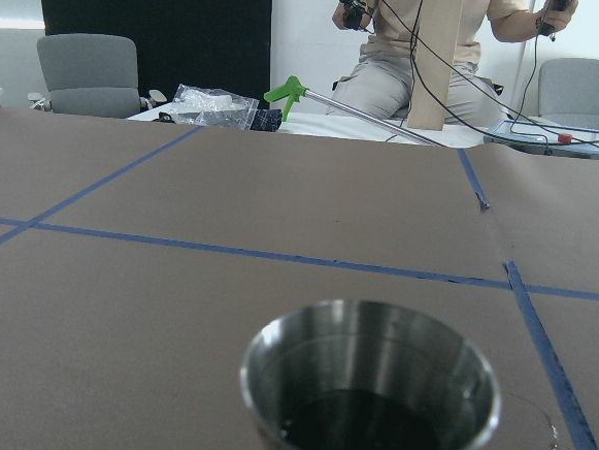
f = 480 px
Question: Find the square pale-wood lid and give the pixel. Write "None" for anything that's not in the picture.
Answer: None

Question: Give the pixel coordinates of the cup. Write "None" for anything that's not in the picture.
Answer: (372, 396)

Question: 0.18 meters — is the spot at pixel (331, 255) closer than that to the camera? True or false?
Answer: False

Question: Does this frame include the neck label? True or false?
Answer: False

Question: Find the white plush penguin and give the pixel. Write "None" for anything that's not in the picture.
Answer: None

